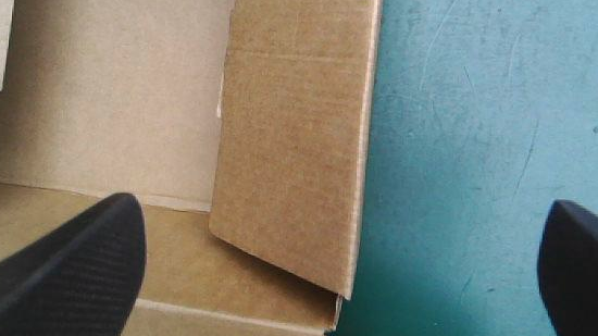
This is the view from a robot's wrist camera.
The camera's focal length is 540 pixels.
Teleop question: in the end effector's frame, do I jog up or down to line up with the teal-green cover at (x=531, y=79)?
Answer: down
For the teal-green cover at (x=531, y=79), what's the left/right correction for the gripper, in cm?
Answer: 11.0 cm right
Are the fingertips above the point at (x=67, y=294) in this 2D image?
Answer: yes
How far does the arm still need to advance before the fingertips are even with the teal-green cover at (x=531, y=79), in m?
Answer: about 0.192 m
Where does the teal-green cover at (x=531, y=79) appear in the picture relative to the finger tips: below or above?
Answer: above
